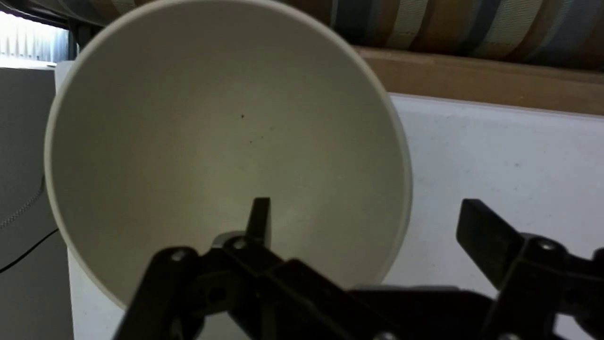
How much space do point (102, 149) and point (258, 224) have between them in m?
0.098

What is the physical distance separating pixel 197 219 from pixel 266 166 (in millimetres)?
52

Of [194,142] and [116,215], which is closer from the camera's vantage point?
[116,215]

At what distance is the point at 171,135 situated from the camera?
0.194m

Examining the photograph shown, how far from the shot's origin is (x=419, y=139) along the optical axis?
0.202 m

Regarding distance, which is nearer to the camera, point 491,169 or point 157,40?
point 157,40

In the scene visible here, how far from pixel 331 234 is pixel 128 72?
0.131 meters

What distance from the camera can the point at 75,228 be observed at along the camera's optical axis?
165 mm

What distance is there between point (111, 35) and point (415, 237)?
191 millimetres

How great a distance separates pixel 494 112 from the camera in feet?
0.647

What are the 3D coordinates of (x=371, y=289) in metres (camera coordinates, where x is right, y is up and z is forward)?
(0.019, -0.033, 0.096)

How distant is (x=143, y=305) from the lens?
8.7 centimetres

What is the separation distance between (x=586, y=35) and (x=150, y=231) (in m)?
0.307

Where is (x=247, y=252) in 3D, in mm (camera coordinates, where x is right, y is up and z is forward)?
(-18, -26, 111)

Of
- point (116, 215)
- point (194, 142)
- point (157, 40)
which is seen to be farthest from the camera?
point (194, 142)

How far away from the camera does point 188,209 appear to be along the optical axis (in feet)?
0.677

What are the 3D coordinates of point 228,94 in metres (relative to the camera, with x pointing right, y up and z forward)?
(-0.041, 0.042, 0.189)

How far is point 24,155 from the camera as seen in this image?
0.647 meters

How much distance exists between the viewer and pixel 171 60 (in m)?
0.164

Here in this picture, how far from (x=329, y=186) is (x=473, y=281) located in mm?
113

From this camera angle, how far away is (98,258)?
168 millimetres

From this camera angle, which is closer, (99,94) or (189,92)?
(99,94)

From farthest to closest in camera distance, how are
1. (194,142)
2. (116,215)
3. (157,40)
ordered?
(194,142)
(116,215)
(157,40)
